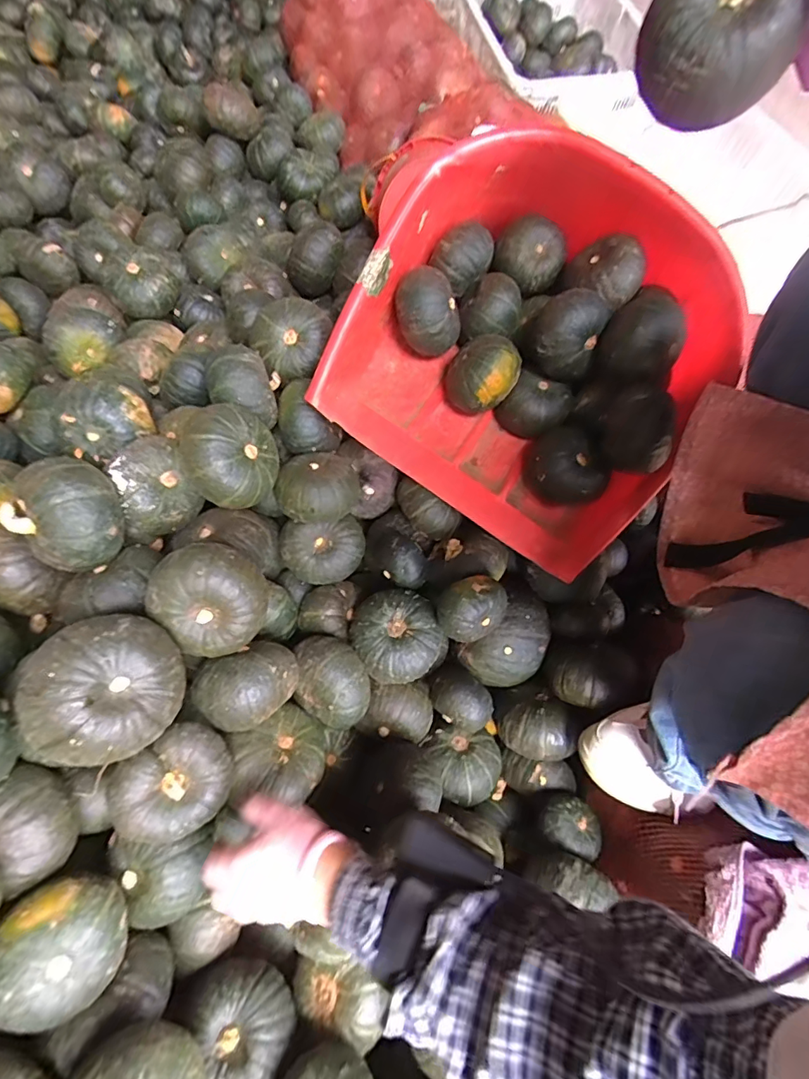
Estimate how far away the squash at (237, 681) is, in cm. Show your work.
Opposite edges: (190, 687), (295, 687)
True size ≈ 11.0 cm
Size in pixels = 295 - 190 = 105 px
Focal length ≈ 490 px
Depth = focal length · true size / size in pixels = 490 · 11.0 / 105 = 51.3 cm
